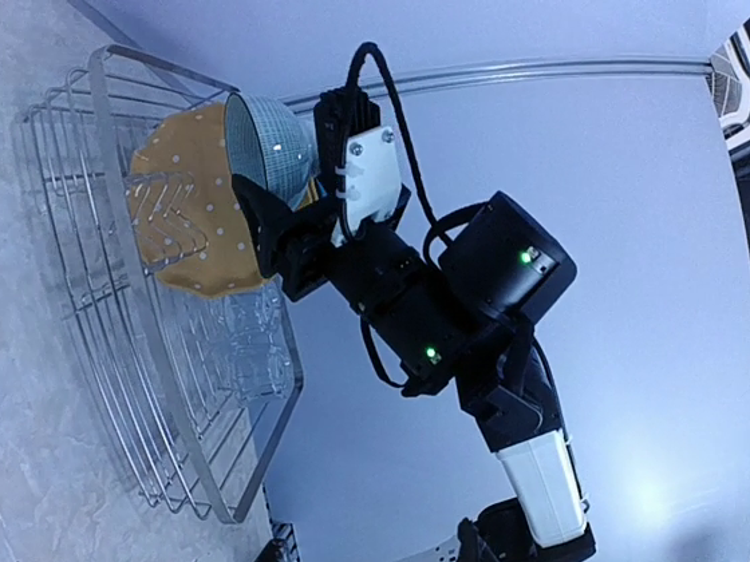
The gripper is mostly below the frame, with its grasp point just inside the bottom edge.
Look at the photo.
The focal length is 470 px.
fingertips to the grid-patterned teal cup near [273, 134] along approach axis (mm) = 267
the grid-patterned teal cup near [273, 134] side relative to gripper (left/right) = left
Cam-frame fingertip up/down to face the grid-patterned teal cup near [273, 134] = up
